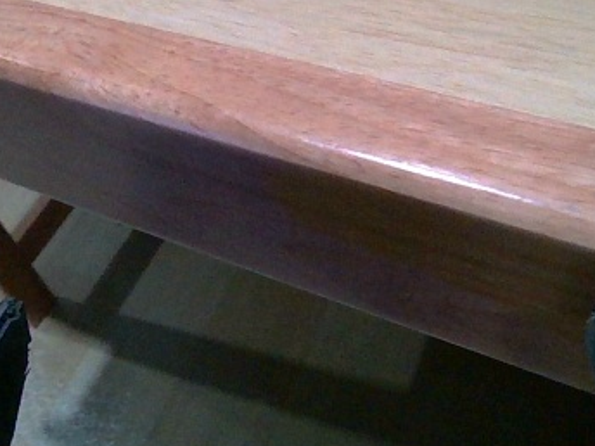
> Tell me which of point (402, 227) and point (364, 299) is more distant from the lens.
point (364, 299)
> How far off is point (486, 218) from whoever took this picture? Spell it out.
ten centimetres
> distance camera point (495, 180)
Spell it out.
ten centimetres
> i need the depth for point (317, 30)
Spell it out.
fifteen centimetres
